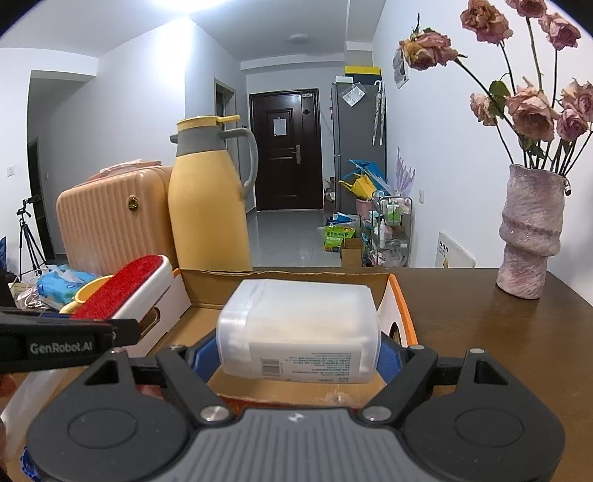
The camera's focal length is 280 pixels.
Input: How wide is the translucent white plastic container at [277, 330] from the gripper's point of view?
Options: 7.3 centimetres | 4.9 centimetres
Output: 7.3 centimetres
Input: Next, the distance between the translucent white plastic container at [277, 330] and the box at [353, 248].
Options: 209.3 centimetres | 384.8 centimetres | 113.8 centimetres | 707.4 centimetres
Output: 209.3 centimetres
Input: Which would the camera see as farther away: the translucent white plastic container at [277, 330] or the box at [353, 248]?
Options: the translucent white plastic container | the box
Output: the box
